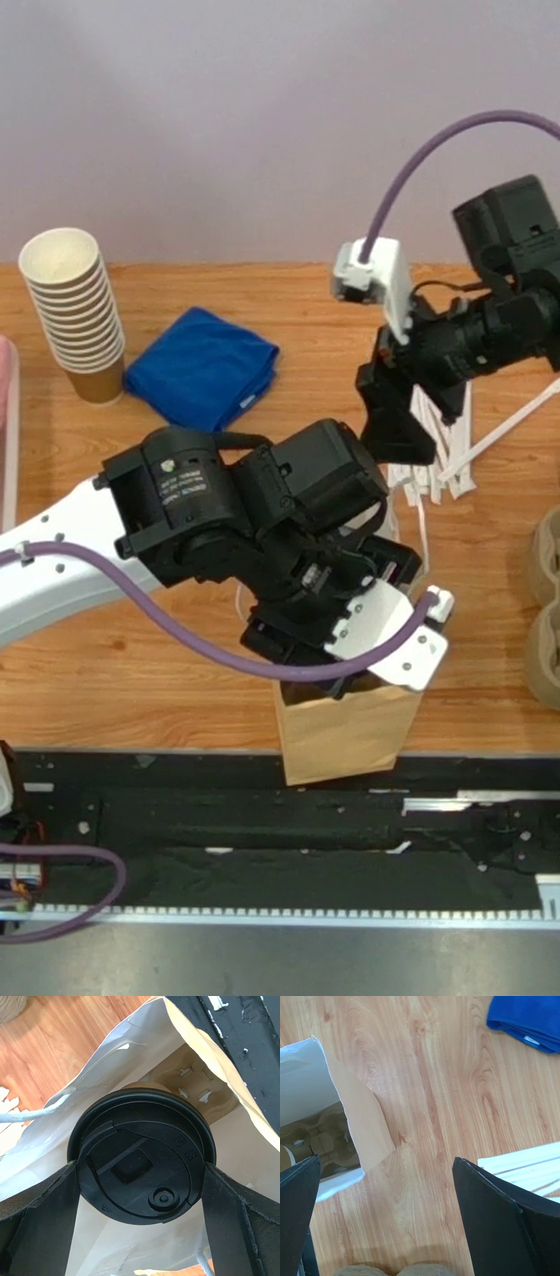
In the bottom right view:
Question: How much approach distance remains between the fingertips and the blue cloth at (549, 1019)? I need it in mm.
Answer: Around 304 mm to go.

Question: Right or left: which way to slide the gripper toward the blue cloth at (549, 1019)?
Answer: Should be right.

